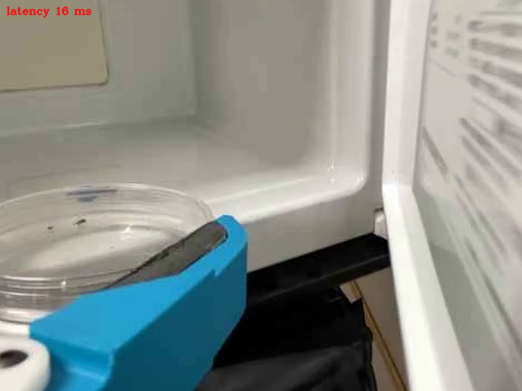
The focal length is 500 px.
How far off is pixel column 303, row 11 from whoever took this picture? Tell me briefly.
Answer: I'd say 12.7 inches.
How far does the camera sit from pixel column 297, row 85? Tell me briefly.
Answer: Close to 13.5 inches.
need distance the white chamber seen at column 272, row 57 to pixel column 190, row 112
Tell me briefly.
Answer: Roughly 5.8 inches.
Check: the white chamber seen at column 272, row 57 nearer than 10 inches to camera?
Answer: no
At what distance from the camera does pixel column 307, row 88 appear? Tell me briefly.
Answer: Pixel column 307, row 88 sits about 13.2 inches away.
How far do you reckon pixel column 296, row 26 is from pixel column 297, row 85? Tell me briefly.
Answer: About 1.5 inches, straight-line.
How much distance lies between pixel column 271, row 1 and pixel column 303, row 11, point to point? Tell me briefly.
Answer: They're about 1.5 inches apart.
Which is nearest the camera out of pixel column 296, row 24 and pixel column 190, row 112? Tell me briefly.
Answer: Pixel column 296, row 24.
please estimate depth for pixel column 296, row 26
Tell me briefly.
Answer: Approximately 13.1 inches.
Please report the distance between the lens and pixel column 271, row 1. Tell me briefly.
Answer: Roughly 13.8 inches from the viewpoint.
